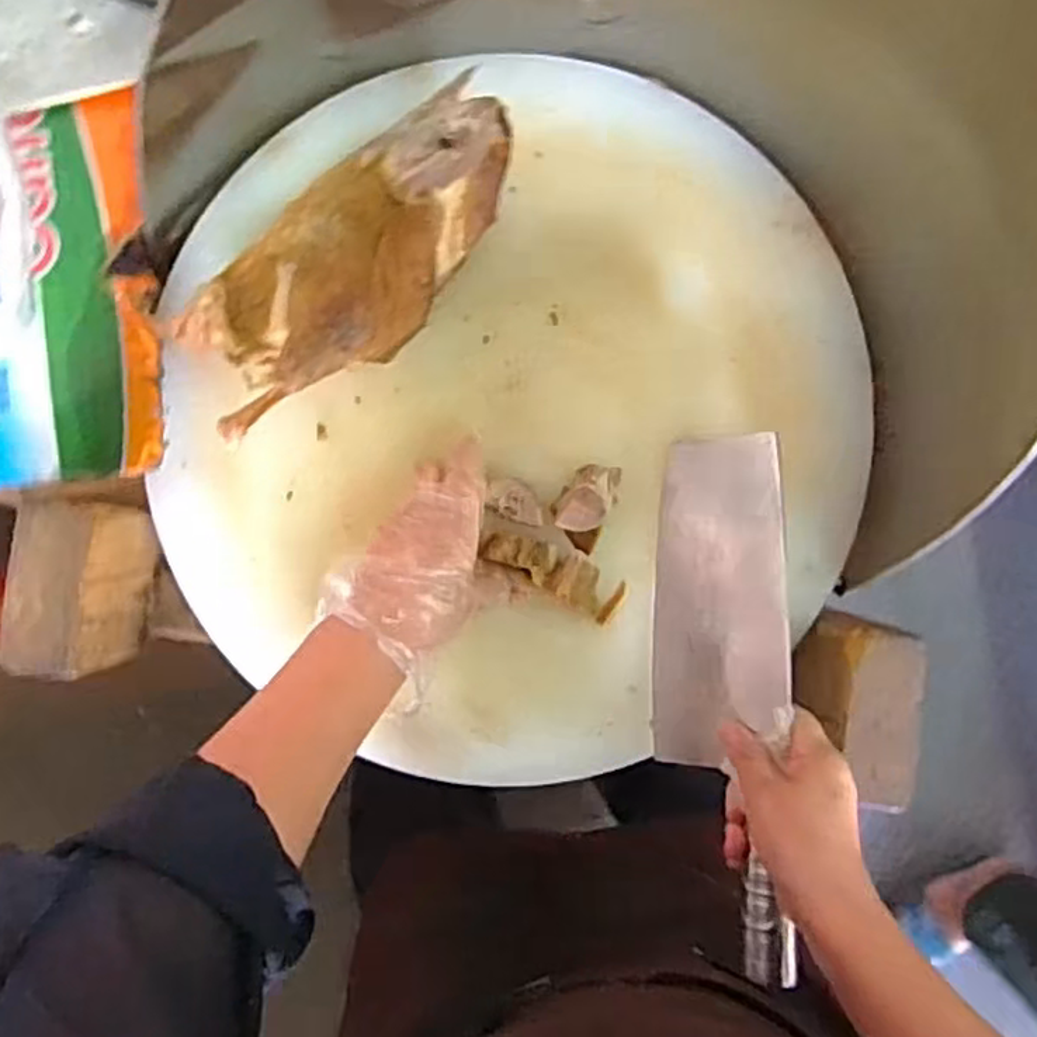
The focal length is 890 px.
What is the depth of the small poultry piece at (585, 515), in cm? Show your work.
Endpoints: (614, 466), (576, 549)
Actual size ≈ 5.9 cm
Size in the image = √((614 − 576)² + (549 − 466)²) = 91 px
Distance = focal length × actual size ÷ size in the image = 890 × 5.9 ÷ 91 = 57.7 cm
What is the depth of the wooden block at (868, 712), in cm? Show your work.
Endpoints: (862, 617), (863, 807)
Actual size ≈ 11.8 cm
Size in the image = √((863 − 862)² + (807 − 617)²) = 190 px
Distance = focal length × actual size ÷ size in the image = 890 × 11.8 ÷ 190 = 55.3 cm
